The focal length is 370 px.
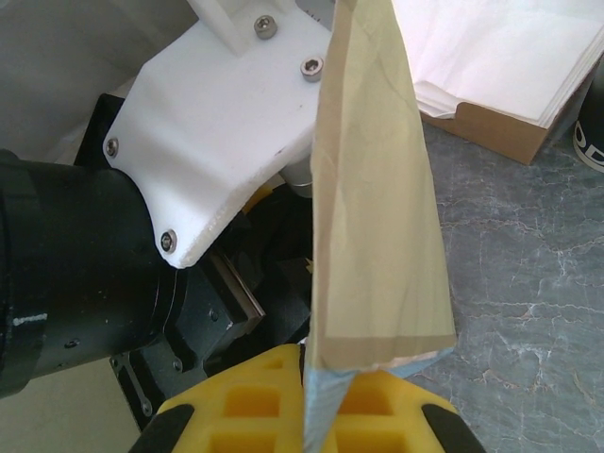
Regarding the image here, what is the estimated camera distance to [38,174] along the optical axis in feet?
0.280

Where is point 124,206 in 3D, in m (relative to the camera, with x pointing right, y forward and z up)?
(-0.047, 0.096, 0.004)

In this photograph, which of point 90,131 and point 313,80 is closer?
point 313,80

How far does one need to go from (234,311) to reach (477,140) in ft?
0.898

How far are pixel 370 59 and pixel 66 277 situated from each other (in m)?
0.082

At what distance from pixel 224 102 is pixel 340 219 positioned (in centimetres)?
4.7

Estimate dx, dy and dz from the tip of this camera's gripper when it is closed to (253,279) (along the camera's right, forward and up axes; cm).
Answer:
(-1.8, 2.9, 1.7)

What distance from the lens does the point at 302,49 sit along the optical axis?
0.086 m

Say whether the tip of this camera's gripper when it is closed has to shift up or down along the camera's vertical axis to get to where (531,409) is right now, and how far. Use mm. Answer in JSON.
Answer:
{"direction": "down", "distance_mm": 92}

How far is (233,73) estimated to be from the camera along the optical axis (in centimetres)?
9.2

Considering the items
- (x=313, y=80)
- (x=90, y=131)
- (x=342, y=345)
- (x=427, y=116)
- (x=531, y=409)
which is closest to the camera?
(x=342, y=345)

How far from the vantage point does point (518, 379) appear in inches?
10.08

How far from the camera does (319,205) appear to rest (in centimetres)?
6.5

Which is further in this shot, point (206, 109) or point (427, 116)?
point (427, 116)

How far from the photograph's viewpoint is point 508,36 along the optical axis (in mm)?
276

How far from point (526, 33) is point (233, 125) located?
28.2 cm

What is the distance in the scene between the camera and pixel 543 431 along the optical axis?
245 millimetres

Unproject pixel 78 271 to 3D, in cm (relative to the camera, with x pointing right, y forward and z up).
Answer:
(-5.1, 8.2, -1.1)

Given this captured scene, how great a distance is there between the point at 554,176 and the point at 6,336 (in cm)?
33.2

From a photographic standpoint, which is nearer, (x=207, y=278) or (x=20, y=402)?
(x=207, y=278)

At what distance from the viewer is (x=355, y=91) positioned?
0.077m

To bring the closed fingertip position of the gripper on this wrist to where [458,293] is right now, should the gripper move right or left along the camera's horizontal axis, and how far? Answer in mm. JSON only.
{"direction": "right", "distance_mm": 117}

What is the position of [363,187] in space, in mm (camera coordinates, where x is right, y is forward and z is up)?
(12, 74, 7)

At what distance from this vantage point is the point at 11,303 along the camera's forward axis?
0.072 m

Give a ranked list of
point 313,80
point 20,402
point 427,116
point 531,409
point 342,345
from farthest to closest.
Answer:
point 20,402
point 427,116
point 531,409
point 313,80
point 342,345

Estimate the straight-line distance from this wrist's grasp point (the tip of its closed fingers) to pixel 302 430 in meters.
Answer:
0.036

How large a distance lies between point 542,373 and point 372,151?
0.851 ft
